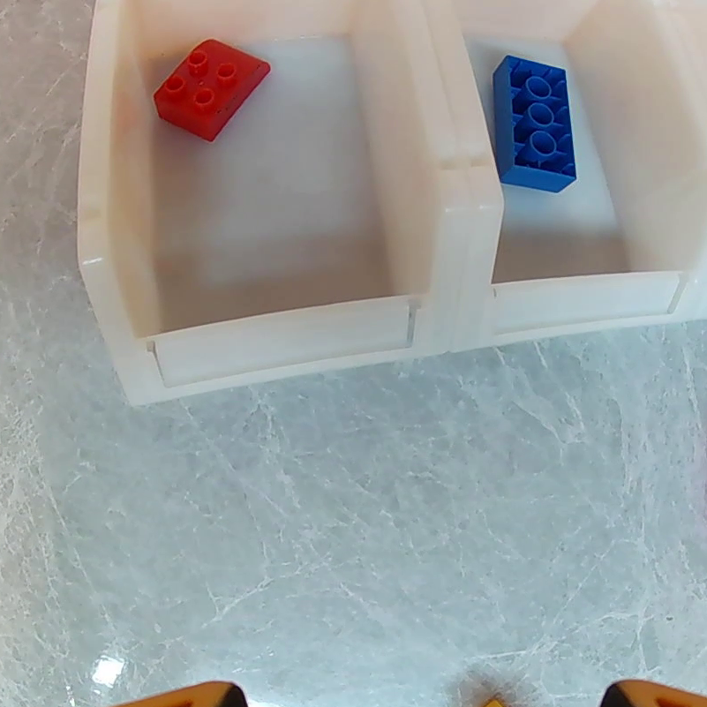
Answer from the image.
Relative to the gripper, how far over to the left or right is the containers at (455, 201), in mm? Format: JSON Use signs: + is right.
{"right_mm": 25}

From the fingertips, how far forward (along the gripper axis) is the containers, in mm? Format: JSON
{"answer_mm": 125}

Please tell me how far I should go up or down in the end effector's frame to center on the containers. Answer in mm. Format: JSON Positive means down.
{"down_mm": -60}

